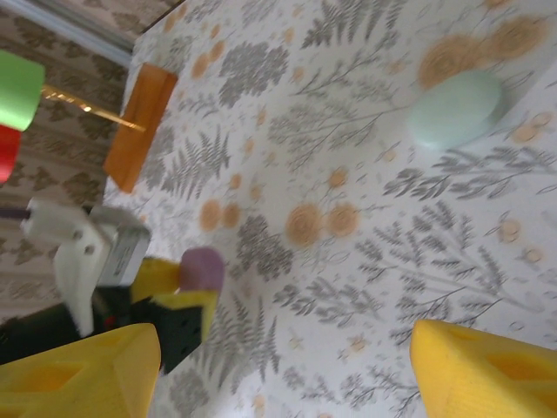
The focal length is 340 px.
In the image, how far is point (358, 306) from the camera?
26.3cm

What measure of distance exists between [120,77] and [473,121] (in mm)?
783

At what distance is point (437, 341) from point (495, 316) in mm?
158

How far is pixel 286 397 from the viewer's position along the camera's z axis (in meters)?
0.291

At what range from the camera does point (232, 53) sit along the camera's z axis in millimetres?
450

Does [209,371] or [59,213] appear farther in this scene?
[209,371]

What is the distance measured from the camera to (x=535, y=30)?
0.217 metres

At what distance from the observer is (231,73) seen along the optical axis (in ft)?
1.452

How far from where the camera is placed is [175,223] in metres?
0.466

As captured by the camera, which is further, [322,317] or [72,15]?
[72,15]

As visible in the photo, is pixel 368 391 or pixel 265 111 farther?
pixel 265 111

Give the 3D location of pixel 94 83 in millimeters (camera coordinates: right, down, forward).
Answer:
(-406, -273, 732)

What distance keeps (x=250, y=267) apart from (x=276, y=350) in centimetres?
8.5

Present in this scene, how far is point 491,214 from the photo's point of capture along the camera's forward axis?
21.4 centimetres

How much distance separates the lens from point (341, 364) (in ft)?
0.864

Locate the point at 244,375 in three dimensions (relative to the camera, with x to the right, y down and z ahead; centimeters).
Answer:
(-3.5, 16.2, 32.8)

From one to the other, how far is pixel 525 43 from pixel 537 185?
0.315ft
